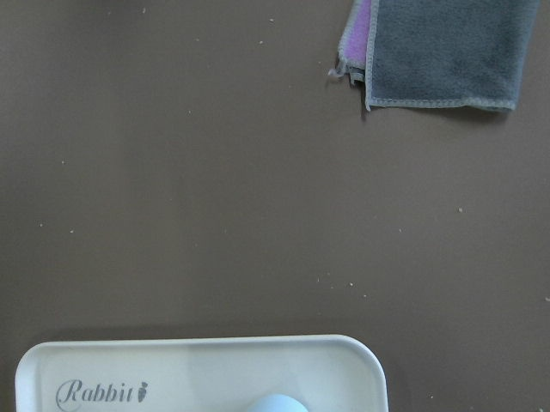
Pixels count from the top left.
- What's the depth to the spot at (181, 167)? Tell me briefly.
- Roughly 332 millimeters.
- If I drew a straight line from the spot at (124, 299) to the spot at (236, 82), how long would it be? Tell me briefly.
- ~205 millimeters
- how far away is the spot at (183, 250) from the camera in this shot
Tell me briefly.
- I'd estimate 329 millimeters.
- What's the distance to the spot at (236, 82) from the camera position? Tell me briefly.
- Around 326 millimeters.
- Guess how far the spot at (77, 259) is from the lens. Tell me briefly.
- 347 millimeters or so.
- For this image, is the camera closer to the spot at (412, 336) or not, when compared with the spot at (124, 299)? Reply YES or NO.
- YES
- Can you estimate how far the spot at (181, 167) is from the spot at (489, 351)? Tell me briefly.
- Estimated: 272 millimeters.
